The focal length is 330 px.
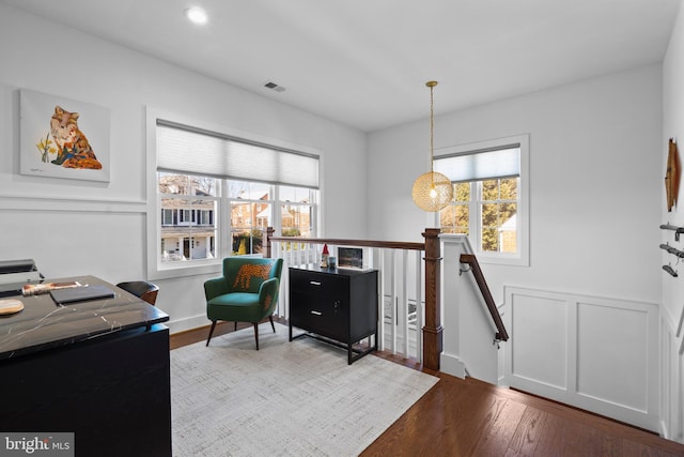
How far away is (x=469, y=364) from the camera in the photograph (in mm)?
2594

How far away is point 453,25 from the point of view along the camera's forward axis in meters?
2.81

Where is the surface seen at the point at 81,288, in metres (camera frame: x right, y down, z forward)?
(-1.27, 0.29, 1.60)

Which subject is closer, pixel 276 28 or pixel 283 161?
pixel 276 28

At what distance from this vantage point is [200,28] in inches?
111

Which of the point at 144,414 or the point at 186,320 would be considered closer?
the point at 144,414

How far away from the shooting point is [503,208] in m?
4.54

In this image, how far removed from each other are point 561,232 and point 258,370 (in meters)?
3.75

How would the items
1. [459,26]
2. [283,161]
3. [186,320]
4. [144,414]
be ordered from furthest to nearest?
[283,161], [186,320], [459,26], [144,414]

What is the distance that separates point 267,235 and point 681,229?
3581 mm

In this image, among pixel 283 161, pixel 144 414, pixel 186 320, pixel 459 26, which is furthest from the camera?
pixel 283 161

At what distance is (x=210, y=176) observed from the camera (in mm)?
3742

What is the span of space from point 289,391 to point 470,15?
3.20 m

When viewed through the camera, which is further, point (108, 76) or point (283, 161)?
point (283, 161)

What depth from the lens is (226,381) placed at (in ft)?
7.80

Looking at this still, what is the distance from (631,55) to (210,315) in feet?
15.8

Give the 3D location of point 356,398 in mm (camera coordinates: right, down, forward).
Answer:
(95, 1121, 2176)

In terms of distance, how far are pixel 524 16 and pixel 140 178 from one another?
12.1 ft

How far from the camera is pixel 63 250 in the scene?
2.75 m

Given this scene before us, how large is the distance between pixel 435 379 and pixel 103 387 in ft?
6.73

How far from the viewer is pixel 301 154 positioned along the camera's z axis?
4.83 meters

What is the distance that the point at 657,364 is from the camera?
331 cm

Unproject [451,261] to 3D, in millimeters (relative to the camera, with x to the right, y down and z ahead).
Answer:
(822, 249, 2475)
